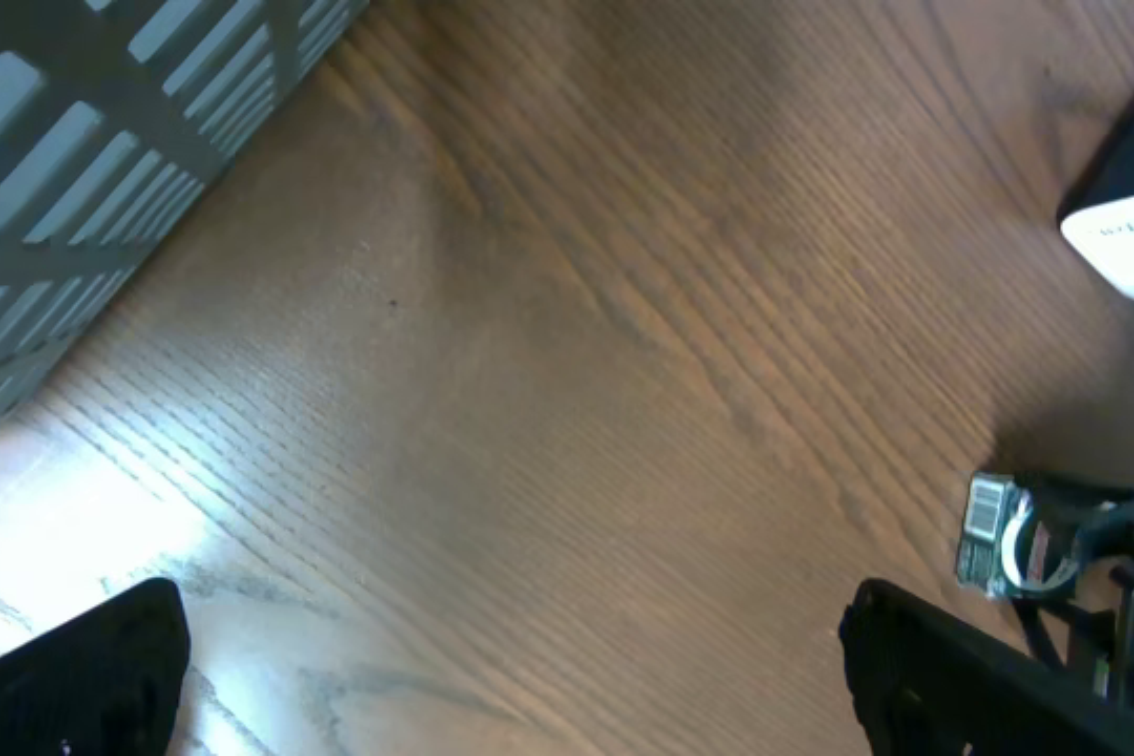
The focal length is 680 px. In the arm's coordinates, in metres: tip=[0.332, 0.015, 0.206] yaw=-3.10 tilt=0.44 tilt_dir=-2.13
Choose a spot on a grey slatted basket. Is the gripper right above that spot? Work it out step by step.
Grey slatted basket: pixel (45, 122)
Spot straight below the gripper: (382, 408)
Error right in the image ≈ -0.068 m
Error up in the image ≈ 0.074 m
Image right, in the arm's axes = (cos(yaw), sin(yaw)) = (cos(-3.10), sin(-3.10)) = (-0.999, -0.042)
Image up, in the arm's axes = (-sin(yaw), cos(yaw)) = (0.042, -0.999)
Move = error right × image right + error up × image up = -0.068 × (-0.999, -0.042) + 0.074 × (0.042, -0.999) = (0.071, -0.071) m
Goal = tip + move = (0.332, 0.015) + (0.071, -0.071) = (0.403, -0.056) m
Length of the move = √(0.071² + (-0.071)²) = 0.100 m
Lined up (within 0.02 m)? 0.100 ≥ 0.02, so no
